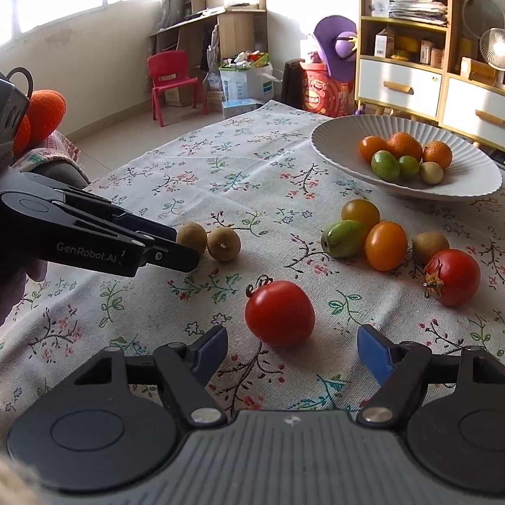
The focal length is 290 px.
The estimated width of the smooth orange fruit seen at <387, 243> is 2.9 cm.
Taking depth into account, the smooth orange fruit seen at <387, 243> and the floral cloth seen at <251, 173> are 18.6 cm apart.
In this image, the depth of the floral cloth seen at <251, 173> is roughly 31.1 cm.
